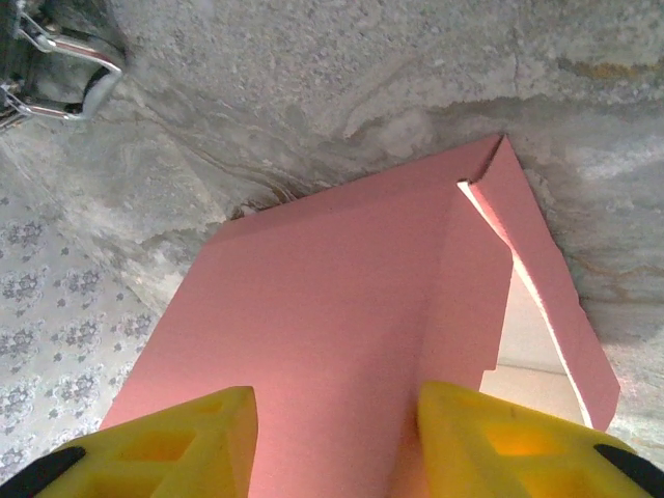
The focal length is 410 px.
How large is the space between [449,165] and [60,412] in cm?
74.4

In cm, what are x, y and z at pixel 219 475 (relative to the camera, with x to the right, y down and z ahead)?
(-1.9, 3.8, 6.8)

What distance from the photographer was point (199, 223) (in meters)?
0.311

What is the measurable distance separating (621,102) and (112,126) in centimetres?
28.2

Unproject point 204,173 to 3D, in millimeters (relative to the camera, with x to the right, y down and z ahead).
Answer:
(-79, -47, 249)

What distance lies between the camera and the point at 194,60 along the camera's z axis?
17.9 cm

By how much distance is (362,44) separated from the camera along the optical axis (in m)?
0.131

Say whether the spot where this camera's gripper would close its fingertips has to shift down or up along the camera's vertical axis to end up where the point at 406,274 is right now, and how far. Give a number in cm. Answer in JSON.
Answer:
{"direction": "up", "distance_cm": 2.8}

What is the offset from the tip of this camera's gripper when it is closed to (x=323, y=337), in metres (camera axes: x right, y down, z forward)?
(-0.004, -0.008, 0.033)

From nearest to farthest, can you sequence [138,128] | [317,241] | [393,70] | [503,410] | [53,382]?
[503,410] < [393,70] < [317,241] < [138,128] < [53,382]

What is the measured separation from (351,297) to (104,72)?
0.183 metres

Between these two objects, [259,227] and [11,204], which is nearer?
[259,227]

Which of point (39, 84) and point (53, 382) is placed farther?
point (53, 382)

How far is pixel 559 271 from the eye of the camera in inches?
5.74

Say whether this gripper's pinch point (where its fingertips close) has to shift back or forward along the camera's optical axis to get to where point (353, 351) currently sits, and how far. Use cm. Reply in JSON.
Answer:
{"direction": "forward", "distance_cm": 2.1}

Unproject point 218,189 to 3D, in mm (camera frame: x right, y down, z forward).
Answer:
(-72, -38, 254)

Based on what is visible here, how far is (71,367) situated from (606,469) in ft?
2.537

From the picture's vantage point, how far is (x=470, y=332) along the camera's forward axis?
117mm

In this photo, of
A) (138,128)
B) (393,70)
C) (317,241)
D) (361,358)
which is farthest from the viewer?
(138,128)

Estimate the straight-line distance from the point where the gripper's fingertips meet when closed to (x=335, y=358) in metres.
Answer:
0.024

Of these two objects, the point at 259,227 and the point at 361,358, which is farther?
the point at 259,227

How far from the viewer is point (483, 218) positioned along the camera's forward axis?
0.127 m

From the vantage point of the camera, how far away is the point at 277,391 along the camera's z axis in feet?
0.413

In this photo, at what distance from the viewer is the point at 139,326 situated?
71.6 centimetres

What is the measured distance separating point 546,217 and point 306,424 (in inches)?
4.16

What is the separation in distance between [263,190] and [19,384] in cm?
63.5

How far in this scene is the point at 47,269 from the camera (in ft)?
2.169
